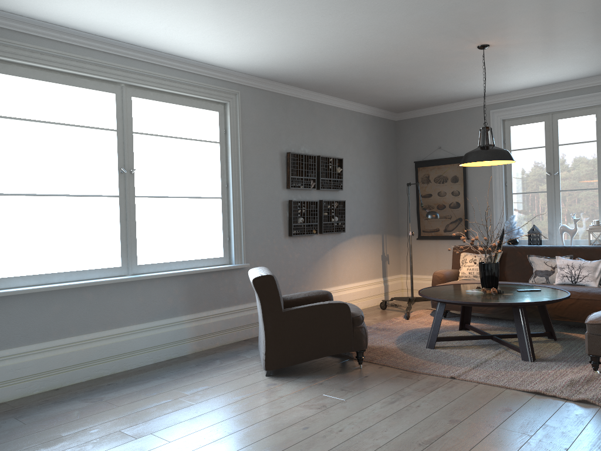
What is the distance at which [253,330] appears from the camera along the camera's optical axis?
17.8 ft

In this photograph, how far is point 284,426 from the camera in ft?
9.95

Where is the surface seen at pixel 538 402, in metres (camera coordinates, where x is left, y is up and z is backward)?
(-1.50, -1.14, -3.28)

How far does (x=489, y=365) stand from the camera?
4.07 meters

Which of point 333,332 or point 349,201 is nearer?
point 333,332

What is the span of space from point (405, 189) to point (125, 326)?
468 centimetres

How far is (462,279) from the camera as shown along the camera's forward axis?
6243mm

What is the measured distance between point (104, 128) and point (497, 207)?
4901 mm

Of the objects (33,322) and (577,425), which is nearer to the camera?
(577,425)

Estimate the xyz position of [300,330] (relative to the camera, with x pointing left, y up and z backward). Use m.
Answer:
(0.00, -0.84, -4.03)

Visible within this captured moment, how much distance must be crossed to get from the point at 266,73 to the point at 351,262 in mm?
2729

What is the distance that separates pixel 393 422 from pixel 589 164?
460 centimetres

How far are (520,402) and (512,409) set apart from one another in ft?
0.49

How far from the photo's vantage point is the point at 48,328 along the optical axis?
12.8ft

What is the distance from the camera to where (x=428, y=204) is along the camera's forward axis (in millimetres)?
7415

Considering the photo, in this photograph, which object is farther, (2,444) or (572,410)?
(572,410)

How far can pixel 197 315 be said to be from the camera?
494 centimetres

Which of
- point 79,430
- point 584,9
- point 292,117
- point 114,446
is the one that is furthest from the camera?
point 292,117

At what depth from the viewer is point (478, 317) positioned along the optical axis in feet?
19.7

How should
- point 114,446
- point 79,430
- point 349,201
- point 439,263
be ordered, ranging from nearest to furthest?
1. point 114,446
2. point 79,430
3. point 349,201
4. point 439,263

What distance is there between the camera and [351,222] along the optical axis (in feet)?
22.6

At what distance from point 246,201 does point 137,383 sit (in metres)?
2.19

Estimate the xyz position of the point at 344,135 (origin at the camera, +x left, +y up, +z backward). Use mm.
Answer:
(-580, 1134, -6808)
